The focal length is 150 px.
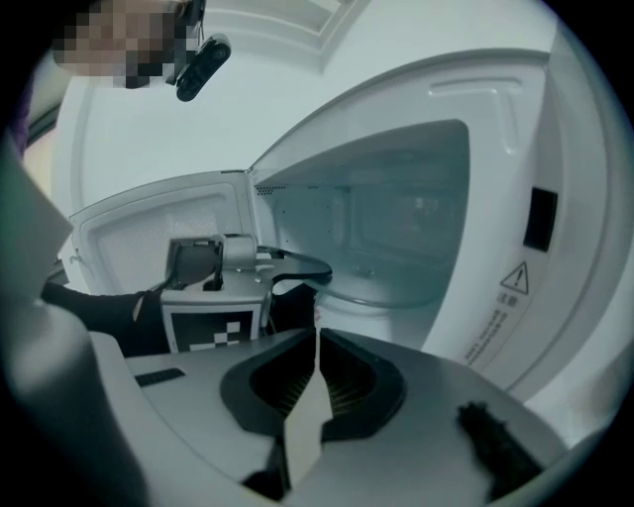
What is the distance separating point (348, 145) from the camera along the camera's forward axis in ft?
0.264

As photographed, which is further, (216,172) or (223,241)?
(216,172)

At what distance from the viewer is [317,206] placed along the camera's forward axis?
34.8 centimetres

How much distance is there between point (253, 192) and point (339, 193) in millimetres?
218

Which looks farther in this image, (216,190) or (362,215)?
(362,215)

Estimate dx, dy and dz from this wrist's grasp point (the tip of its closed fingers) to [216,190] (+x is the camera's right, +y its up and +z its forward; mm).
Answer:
(-161, 157, 98)

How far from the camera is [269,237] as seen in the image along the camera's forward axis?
280mm

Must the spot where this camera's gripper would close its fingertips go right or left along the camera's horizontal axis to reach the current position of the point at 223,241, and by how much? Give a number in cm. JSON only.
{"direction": "left", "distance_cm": 6.7}

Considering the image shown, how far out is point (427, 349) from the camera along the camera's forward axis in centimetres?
7.1

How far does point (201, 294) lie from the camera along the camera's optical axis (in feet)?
0.208

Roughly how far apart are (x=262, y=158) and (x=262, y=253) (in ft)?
0.443

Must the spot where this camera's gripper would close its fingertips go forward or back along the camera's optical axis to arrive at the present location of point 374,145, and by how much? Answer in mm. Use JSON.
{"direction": "back", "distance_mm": 31}

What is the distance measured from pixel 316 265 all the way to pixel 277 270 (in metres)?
0.052

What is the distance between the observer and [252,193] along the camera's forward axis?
0.239 m

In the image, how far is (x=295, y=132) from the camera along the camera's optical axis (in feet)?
0.362

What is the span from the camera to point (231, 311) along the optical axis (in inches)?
2.73

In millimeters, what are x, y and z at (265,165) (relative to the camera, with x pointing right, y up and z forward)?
(-72, 118, 176)

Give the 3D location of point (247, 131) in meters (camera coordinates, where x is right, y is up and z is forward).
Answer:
(-0.238, 0.405, 0.381)

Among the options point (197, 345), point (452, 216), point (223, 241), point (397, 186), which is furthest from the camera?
point (397, 186)

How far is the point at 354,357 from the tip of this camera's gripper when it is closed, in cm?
4.5

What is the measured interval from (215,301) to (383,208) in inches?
14.34

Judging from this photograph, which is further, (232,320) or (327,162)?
(327,162)

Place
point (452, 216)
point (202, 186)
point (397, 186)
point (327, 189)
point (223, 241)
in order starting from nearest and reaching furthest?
point (223, 241) → point (202, 186) → point (452, 216) → point (397, 186) → point (327, 189)

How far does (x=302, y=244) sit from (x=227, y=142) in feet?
1.353

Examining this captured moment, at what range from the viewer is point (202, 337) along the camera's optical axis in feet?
0.206

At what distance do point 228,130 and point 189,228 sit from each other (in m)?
0.387

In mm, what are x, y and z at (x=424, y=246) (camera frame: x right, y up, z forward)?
(222, 17, 280)
